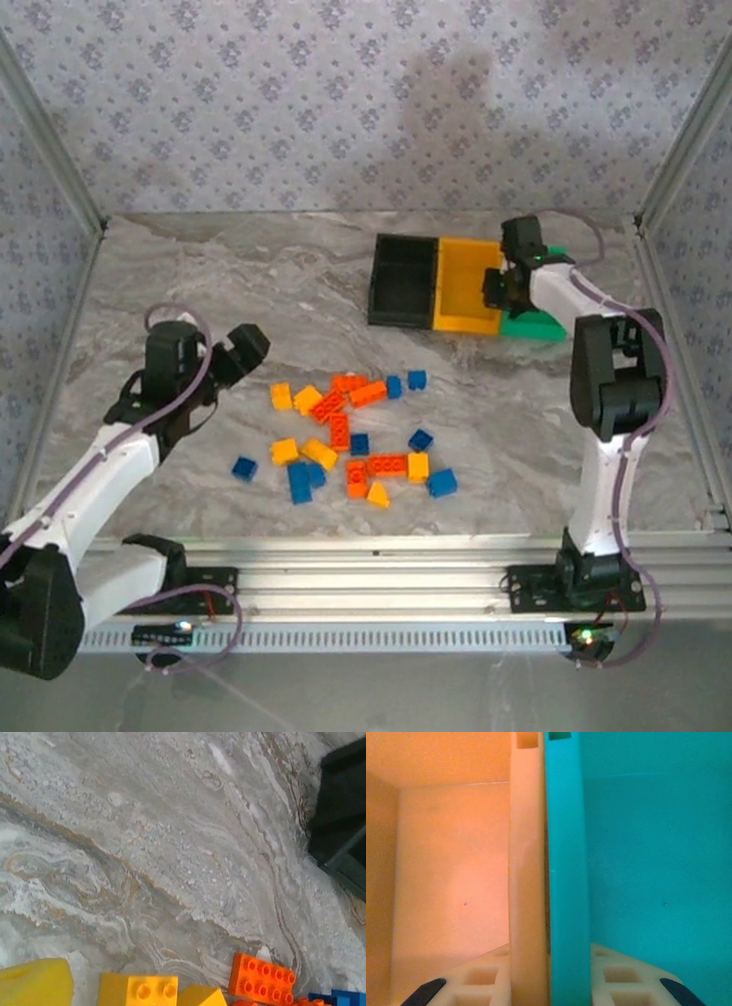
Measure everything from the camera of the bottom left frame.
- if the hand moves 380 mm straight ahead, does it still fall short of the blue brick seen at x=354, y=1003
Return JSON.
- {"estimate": false}
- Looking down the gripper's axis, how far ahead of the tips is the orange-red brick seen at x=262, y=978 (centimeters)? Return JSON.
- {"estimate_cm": 14.1}
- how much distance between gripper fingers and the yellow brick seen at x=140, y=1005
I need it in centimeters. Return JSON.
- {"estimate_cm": 11.6}
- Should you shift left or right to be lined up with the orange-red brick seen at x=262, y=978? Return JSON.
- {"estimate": "right"}
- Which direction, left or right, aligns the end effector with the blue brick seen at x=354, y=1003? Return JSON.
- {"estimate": "right"}
